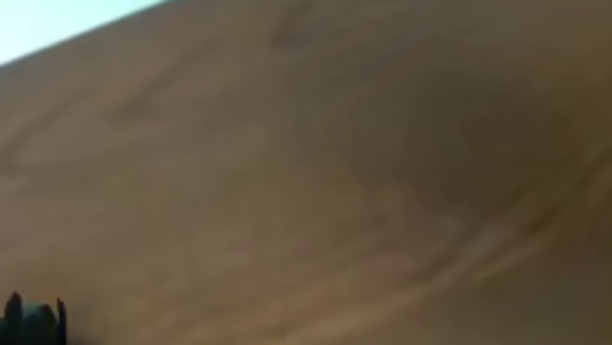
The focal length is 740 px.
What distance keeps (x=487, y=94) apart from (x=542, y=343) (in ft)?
0.62

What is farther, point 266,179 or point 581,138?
point 266,179

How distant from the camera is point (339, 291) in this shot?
50.3 centimetres

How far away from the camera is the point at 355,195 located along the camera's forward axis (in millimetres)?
534

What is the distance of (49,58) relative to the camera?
0.68 metres

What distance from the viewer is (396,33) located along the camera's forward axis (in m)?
0.59

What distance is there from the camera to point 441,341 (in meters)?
0.47

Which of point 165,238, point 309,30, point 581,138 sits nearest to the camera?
point 581,138

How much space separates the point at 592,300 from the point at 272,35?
13.14 inches

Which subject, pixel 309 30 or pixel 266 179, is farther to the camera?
pixel 309 30

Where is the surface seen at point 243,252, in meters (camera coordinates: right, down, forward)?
(-0.041, 0.054, 0.537)

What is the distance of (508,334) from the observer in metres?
0.46

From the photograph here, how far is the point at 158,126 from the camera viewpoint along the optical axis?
0.61 m

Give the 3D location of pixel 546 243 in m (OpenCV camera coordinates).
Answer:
(0.159, 0.047, 0.477)

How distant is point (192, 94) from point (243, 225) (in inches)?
5.14

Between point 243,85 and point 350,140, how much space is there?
109 millimetres

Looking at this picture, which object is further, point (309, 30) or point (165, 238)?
point (309, 30)

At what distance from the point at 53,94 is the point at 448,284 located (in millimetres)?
374

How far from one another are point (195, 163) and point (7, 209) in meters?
0.15

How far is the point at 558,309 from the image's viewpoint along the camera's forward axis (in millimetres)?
456

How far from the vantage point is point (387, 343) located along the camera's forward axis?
1.567ft

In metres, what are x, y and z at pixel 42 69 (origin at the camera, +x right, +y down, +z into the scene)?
(-0.223, -0.091, 0.675)

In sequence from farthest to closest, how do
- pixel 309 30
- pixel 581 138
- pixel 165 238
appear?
pixel 309 30 > pixel 165 238 > pixel 581 138
